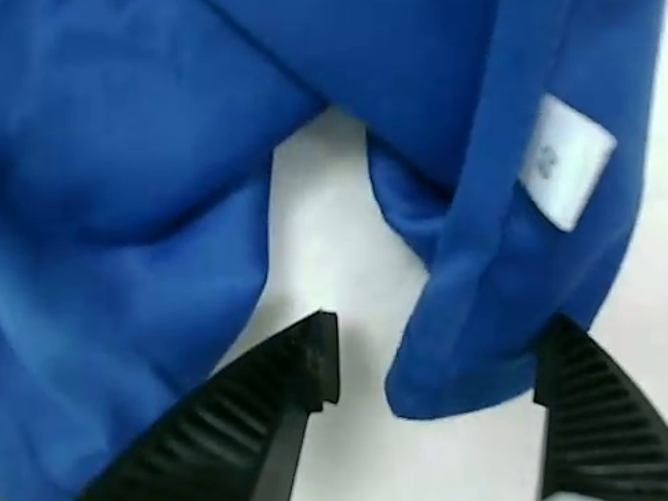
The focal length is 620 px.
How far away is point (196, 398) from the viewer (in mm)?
102

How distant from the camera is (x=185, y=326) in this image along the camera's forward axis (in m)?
0.122

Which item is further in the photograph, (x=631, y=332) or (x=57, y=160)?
(x=631, y=332)

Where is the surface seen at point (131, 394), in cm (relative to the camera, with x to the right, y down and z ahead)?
(-3.7, 2.7, 11.8)

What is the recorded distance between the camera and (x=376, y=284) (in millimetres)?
136

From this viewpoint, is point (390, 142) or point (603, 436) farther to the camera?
point (390, 142)

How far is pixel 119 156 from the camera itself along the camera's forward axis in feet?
0.372

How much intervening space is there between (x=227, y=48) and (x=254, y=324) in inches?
2.45

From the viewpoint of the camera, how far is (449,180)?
11.7 centimetres

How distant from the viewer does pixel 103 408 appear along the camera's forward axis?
117 millimetres

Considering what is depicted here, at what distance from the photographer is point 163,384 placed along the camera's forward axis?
0.393ft

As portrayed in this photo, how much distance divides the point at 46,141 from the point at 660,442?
0.112 meters

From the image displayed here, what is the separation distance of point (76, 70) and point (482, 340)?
9.1 cm

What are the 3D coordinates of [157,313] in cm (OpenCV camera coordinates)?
(-3.4, 1.2, 12.1)

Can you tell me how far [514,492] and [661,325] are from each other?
2.23 inches

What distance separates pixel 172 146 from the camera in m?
0.112

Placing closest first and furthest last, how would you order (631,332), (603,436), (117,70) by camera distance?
1. (603,436)
2. (117,70)
3. (631,332)

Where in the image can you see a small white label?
[565,163]
